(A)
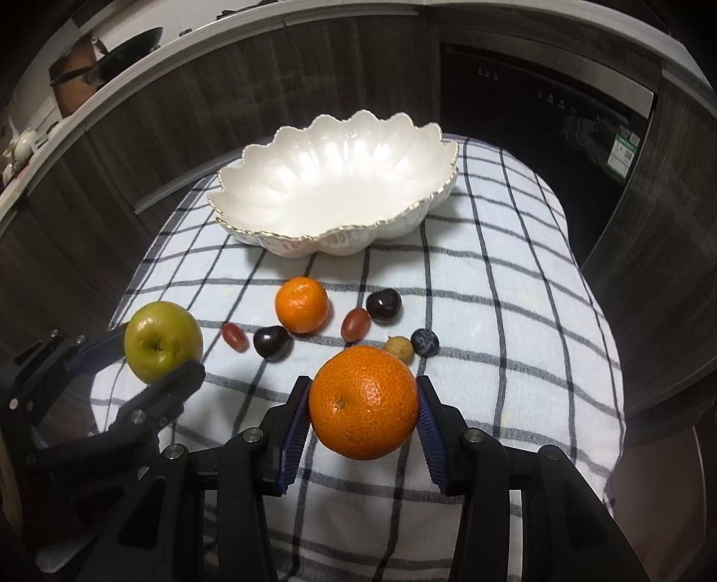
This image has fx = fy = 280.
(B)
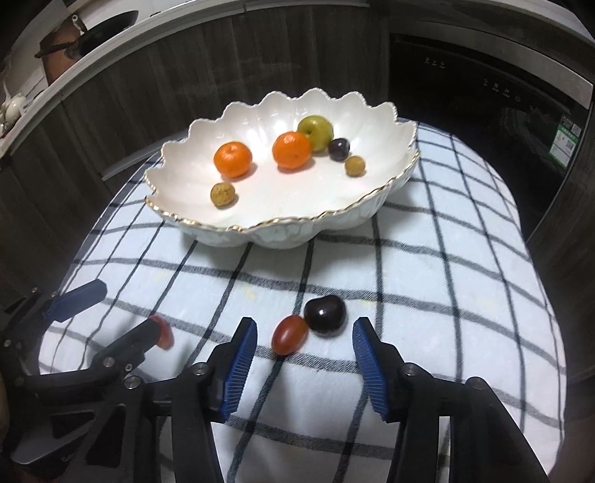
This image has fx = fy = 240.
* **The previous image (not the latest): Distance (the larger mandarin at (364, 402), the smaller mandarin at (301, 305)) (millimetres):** 127
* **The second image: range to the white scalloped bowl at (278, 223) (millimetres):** 133
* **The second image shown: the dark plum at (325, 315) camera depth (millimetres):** 143
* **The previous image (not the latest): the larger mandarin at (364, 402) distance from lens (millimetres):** 91
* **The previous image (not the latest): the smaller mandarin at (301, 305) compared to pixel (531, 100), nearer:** smaller mandarin at (301, 305)
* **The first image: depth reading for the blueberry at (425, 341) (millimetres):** 194
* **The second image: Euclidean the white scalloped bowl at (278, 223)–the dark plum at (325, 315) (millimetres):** 63
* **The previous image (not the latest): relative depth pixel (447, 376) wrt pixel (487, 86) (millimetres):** -248
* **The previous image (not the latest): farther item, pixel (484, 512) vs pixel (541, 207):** pixel (541, 207)
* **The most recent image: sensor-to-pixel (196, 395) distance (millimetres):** 61
